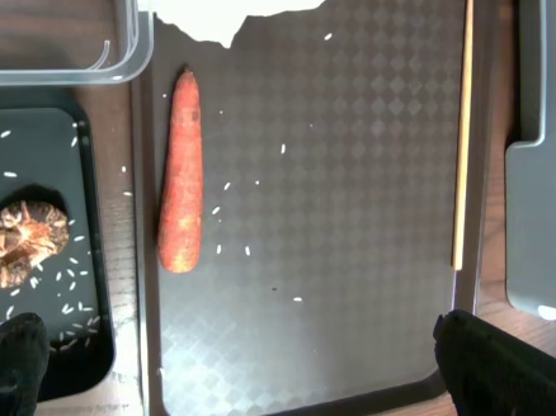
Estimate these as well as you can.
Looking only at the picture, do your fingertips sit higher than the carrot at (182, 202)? No.
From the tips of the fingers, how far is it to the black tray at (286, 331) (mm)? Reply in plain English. Straight-line range from the fingertips to the black tray at (286, 331): 257 mm.
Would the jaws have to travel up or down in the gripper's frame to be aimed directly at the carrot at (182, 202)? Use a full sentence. To aim directly at the carrot at (182, 202), the end effector must shift, in its own frame, down.
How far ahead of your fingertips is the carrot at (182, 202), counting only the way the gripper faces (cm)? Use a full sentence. Moving straight along its axis, the tool tip reaches the level of the carrot at (182, 202) after 17.3 cm.
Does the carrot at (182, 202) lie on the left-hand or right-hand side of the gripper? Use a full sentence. Relative to the gripper, the carrot at (182, 202) is on the left.
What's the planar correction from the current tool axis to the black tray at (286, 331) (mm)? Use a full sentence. To center the black tray at (286, 331) on the tool axis, the gripper moves 33 mm to the right and 180 mm down.
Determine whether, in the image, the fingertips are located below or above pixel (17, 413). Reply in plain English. In the image, the fingertips are above pixel (17, 413).
